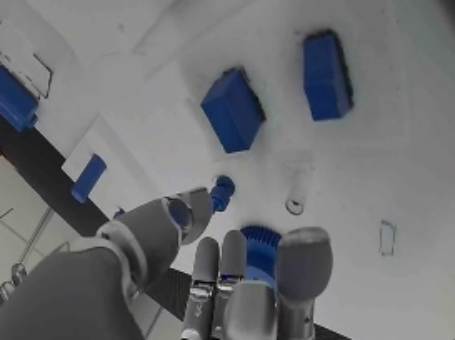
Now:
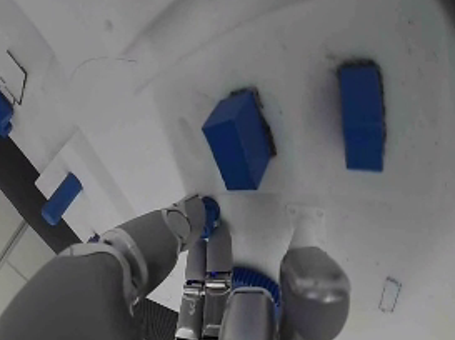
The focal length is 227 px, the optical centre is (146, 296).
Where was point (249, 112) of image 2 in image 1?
[238, 87]
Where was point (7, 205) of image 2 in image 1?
[32, 195]
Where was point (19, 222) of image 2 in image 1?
[44, 210]
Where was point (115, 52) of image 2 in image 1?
[127, 48]
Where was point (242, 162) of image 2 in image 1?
[234, 129]
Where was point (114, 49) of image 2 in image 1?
[126, 46]
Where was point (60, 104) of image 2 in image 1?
[82, 94]
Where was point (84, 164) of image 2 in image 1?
[107, 145]
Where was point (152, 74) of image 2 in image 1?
[160, 63]
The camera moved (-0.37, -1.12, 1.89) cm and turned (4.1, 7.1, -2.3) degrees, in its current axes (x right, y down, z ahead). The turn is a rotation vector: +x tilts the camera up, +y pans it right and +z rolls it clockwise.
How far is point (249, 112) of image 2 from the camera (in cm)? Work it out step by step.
In image 1: (238, 87)
Lens distortion: too large to triangulate
Depth ≈ 5.5 cm
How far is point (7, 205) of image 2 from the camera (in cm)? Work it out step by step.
In image 1: (32, 195)
Lens distortion: too large to triangulate
Depth ≈ 160.7 cm
